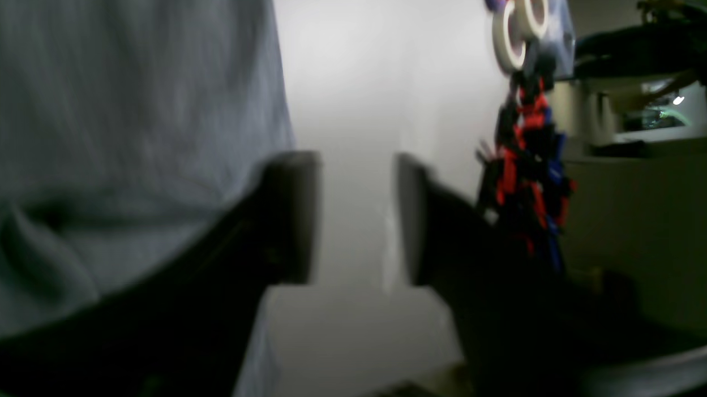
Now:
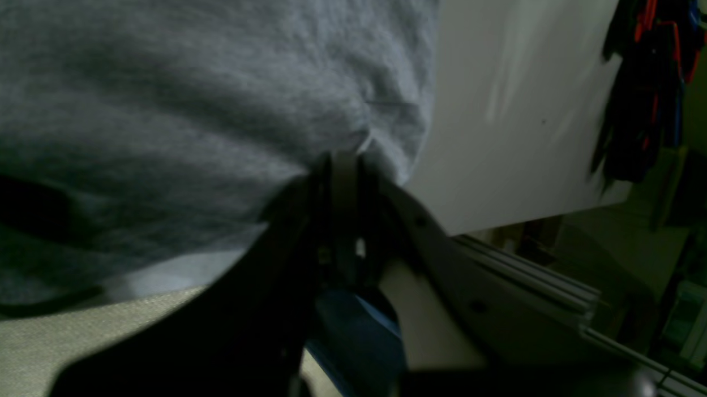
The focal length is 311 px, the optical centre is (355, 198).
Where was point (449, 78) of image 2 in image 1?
[344, 241]
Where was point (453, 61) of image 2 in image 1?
[346, 228]
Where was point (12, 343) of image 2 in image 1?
out of view
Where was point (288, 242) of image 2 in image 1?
on the gripper
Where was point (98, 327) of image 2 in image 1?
out of view
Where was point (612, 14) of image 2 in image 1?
[480, 179]
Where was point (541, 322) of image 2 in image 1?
on the gripper
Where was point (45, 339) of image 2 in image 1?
out of view
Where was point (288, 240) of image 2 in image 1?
on the gripper
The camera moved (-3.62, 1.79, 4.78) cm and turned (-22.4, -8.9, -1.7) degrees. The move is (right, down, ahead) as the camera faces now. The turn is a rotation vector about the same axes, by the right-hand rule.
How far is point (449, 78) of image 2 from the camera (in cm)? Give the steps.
In image 1: (344, 241)
Lens distortion: small
Corrected for the turn = (344, 241) rotated by (22.4, 8.9, 1.7) degrees = (394, 117)
Disparity in x = 394 − 449 = -55 px
Pixels from centre = 394 − 355 = 39 px
Depth = (focal length × move right − pixels from centre × move ahead) / disparity = (311 × (-3.62) − 39 × 4.78) / (-55) = (-1125.82 − 186.42) / (-55) = -1312.24 / (-55) = 23.9 cm
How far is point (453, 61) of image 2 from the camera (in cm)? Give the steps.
In image 1: (346, 228)
Lens distortion: small
Corrected for the turn = (346, 228) rotated by (22.4, 8.9, 1.7) degrees = (397, 104)
Disparity in x = 397 − 453 = -56 px
Pixels from centre = 397 − 355 = 42 px
Depth = (focal length × move right − pixels from centre × move ahead) / disparity = (311 × (-3.62) − 42 × 4.78) / (-56) = (-1125.82 − 200.76) / (-56) = -1326.58 / (-56) = 23.7 cm
